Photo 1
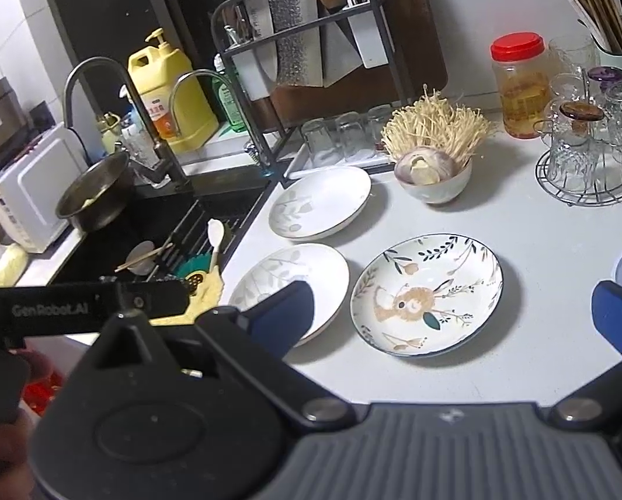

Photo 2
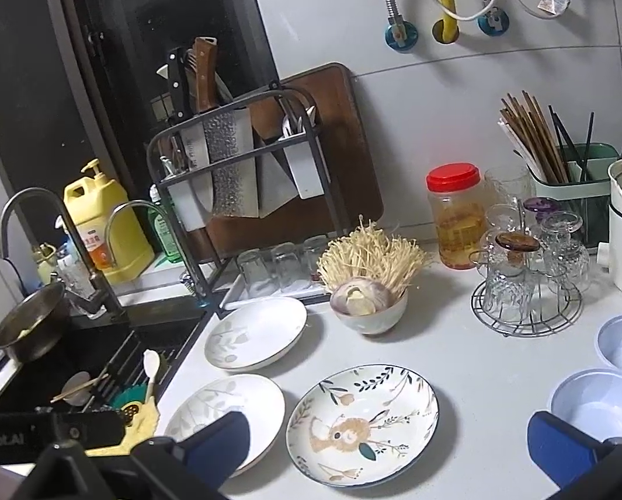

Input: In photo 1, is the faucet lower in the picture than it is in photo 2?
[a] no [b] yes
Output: [a]
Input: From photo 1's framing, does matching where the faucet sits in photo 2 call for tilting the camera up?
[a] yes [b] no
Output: [a]
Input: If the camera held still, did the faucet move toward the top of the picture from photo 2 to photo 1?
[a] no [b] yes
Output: [b]
